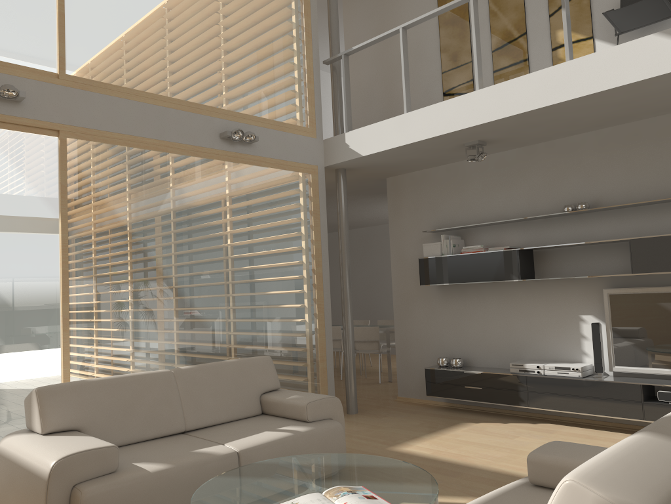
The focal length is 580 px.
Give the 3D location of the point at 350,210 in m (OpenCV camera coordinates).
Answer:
(0.26, -0.70, 9.92)

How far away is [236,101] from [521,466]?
4035 millimetres

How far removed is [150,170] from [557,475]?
12.7 feet

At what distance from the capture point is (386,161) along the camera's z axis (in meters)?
6.26

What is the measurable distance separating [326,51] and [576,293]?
20.6ft

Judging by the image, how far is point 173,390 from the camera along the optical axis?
13.0 feet

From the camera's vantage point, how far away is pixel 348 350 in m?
6.34

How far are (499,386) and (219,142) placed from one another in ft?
11.8

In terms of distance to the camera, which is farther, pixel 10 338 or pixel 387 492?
pixel 10 338

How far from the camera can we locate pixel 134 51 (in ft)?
16.1

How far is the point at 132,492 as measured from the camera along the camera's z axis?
9.83 ft

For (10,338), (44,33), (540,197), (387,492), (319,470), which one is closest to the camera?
(387,492)

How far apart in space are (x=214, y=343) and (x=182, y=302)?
1.61 feet

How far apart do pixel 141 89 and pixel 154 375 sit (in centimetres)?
246

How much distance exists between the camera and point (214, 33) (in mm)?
5496

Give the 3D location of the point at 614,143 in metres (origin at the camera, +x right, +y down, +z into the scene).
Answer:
(2.52, -0.98, 5.25)

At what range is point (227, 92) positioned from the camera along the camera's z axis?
18.2 ft

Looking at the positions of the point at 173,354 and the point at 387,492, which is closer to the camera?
the point at 387,492

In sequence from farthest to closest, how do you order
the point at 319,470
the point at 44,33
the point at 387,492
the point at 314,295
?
the point at 314,295
the point at 44,33
the point at 319,470
the point at 387,492

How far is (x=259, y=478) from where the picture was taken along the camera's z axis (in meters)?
3.04

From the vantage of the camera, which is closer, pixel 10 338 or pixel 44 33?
pixel 10 338

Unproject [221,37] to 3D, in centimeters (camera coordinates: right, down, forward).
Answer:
(-109, -205, 555)

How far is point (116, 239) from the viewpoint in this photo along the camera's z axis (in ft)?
15.3
